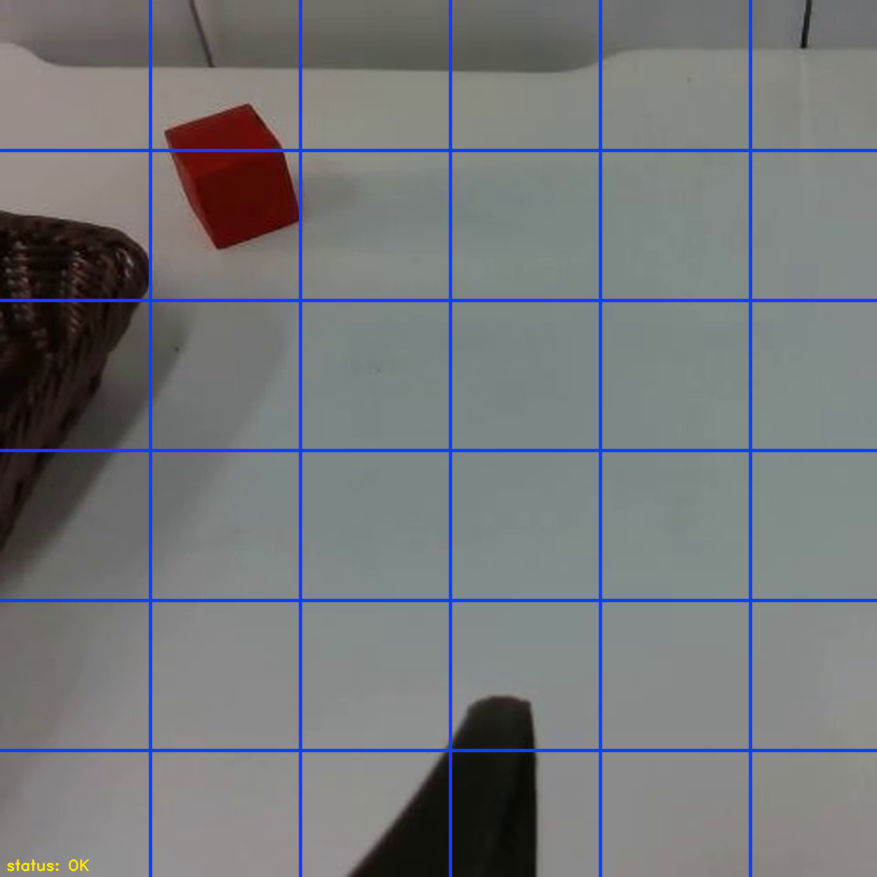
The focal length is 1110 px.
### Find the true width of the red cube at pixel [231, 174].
About 54 mm across.

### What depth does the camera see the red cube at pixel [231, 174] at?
The red cube at pixel [231, 174] sits about 580 mm away.

